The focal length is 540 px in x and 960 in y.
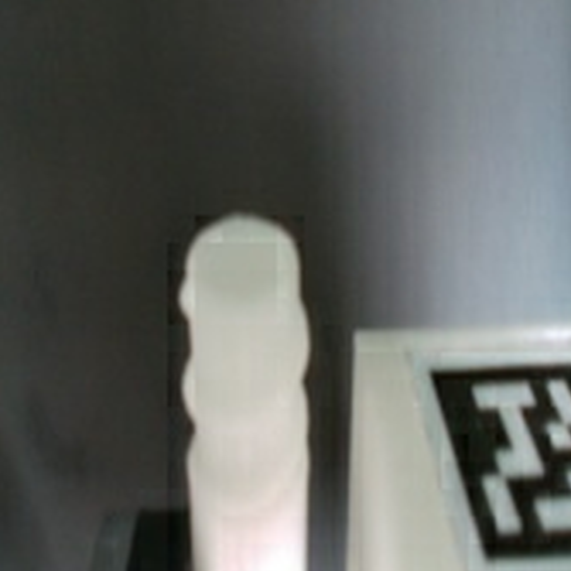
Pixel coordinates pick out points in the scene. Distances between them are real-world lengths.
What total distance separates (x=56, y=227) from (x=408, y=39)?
99 millimetres

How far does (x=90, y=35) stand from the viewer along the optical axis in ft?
0.45

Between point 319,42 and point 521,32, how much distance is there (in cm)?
5.2

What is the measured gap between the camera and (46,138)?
0.14 meters

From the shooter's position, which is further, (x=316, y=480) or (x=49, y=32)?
(x=316, y=480)

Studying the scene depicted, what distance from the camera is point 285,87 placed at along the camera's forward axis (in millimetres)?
143

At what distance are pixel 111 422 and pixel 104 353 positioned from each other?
0.01 m

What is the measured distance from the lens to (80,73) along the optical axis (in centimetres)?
13.9

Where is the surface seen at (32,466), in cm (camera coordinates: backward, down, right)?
(-15.8, 3.0, -7.5)

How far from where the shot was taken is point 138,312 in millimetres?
152

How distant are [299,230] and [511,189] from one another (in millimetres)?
57

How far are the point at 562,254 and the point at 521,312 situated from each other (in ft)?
0.04

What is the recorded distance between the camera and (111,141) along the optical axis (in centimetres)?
14.3

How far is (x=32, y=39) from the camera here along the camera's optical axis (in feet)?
0.45

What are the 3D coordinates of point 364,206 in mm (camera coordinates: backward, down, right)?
(-149, -12, 21)

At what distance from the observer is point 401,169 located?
147 millimetres

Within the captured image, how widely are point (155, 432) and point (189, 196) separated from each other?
4.2cm

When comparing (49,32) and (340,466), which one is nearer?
(49,32)

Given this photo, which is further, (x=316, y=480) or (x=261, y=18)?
(x=316, y=480)

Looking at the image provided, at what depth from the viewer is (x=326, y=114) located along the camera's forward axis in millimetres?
144

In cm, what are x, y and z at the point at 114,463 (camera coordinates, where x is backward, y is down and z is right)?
(-15.9, 3.0, -5.1)
